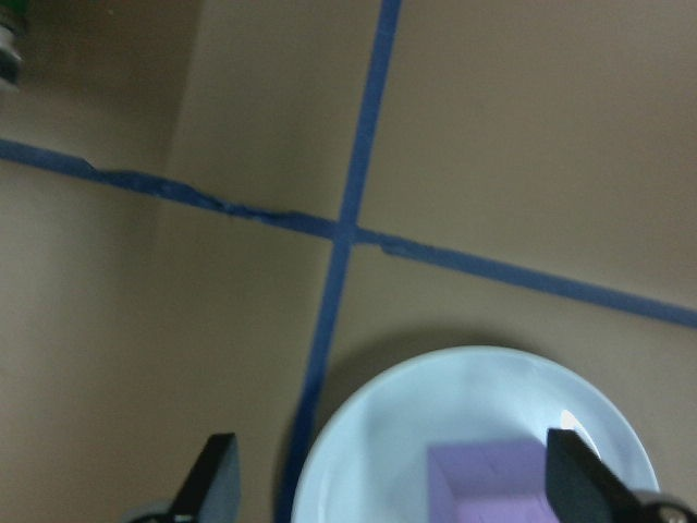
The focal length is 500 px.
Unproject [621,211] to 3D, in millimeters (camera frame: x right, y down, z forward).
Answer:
(147, -27, 276)

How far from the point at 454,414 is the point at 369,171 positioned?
13.8 cm

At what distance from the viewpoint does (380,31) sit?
274 mm

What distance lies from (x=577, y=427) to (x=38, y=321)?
29.4 centimetres

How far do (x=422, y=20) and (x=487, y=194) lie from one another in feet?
0.334

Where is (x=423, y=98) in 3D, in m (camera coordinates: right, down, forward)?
(0.038, -0.088, 0.274)

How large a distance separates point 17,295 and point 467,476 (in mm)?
256

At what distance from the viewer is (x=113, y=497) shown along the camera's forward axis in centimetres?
27.1

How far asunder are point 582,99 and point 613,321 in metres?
0.123

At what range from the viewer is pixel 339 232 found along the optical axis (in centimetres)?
27.3

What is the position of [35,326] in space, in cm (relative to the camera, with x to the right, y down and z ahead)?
(-17.0, 3.5, 26.9)

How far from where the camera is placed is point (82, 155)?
26.8 cm

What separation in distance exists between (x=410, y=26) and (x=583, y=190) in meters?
0.130

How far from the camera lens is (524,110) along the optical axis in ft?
0.899

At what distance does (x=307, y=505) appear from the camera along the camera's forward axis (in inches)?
10.41

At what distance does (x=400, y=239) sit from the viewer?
27.3 centimetres

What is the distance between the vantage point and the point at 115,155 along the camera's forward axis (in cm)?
26.9

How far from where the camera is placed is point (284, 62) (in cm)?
27.2
